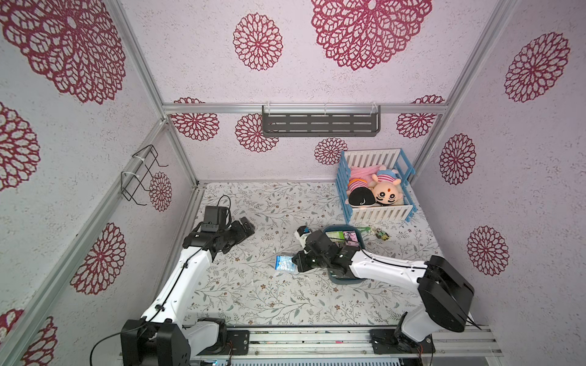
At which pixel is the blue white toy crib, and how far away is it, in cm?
(349, 158), 109.8 cm
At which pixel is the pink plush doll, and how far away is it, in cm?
(359, 195), 103.0 cm
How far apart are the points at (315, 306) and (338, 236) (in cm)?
28.7
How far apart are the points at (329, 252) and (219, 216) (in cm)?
33.2
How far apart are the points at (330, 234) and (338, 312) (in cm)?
29.8
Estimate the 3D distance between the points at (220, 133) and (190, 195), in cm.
40.5
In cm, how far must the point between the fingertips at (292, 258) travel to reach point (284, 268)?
4.5
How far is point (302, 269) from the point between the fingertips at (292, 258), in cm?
11.4
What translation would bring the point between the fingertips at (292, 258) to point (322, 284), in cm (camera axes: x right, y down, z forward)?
11.6, 11.0, 3.8
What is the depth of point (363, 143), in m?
1.116
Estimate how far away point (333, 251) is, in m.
0.667
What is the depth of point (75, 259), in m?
0.557
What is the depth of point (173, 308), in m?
0.426
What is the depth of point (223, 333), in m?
0.671
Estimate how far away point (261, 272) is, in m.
0.919
